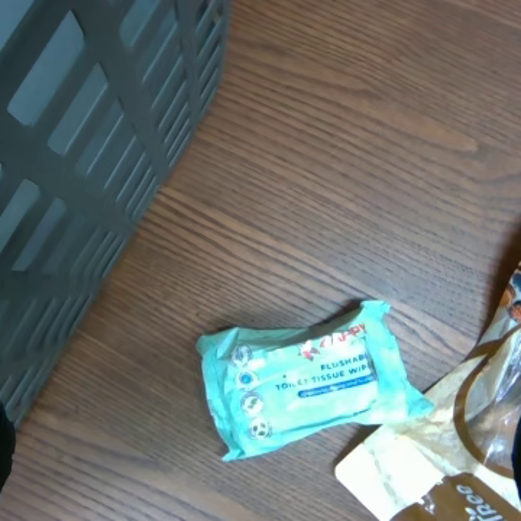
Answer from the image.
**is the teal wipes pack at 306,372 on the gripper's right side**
Yes.

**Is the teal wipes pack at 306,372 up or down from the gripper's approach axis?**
Down.

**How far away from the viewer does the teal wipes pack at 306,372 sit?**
27.3 cm.

